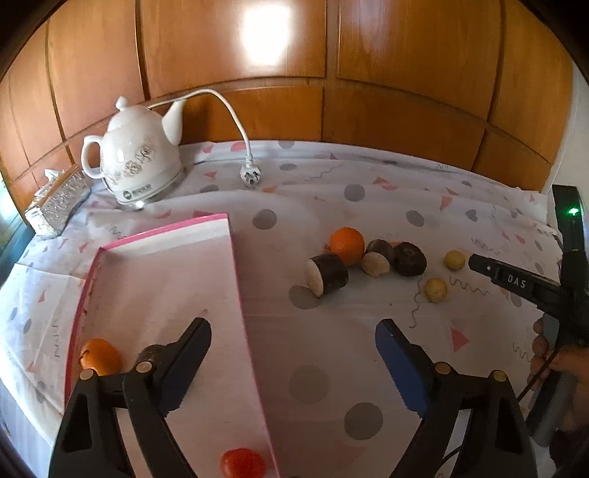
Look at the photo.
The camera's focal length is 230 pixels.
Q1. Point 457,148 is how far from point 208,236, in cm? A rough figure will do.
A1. 54

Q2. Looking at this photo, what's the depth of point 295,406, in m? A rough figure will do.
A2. 0.14

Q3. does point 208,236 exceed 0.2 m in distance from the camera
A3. Yes.

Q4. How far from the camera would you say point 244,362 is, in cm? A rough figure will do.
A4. 16

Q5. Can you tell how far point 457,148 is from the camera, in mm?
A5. 369

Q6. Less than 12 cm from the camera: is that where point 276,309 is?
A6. No.

